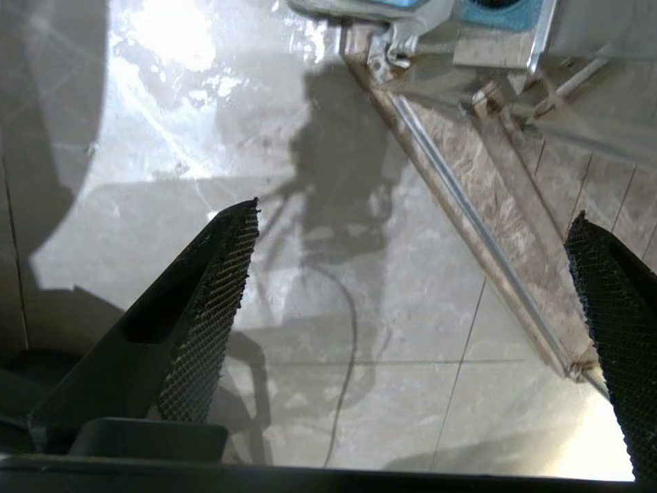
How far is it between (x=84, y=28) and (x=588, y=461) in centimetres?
108.1

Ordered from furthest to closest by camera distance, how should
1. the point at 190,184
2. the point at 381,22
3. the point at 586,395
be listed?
the point at 586,395, the point at 190,184, the point at 381,22

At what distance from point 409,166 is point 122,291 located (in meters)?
0.389

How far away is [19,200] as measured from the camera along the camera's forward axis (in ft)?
1.639

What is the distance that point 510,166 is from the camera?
55.2 centimetres

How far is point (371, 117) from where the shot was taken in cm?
52.9

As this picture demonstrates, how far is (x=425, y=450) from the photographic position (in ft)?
2.465

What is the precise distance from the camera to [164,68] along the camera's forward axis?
471mm

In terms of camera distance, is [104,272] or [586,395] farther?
[586,395]

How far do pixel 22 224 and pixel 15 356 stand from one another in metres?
0.175

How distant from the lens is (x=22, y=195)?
498mm

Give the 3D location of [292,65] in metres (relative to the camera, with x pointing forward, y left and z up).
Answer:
(0.492, 0.039, 0.202)

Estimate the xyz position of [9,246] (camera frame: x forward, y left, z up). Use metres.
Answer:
(0.518, 0.352, 0.001)

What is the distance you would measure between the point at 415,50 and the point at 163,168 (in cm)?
30.4

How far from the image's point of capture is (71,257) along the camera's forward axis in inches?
21.01

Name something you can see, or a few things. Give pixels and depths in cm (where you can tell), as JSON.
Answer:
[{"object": "floor tiles", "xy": [314, 226], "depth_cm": 57.1}, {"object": "glass door rail", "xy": [478, 226]}]

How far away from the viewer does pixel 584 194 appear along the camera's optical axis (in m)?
0.599

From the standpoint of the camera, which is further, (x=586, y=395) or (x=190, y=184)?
(x=586, y=395)
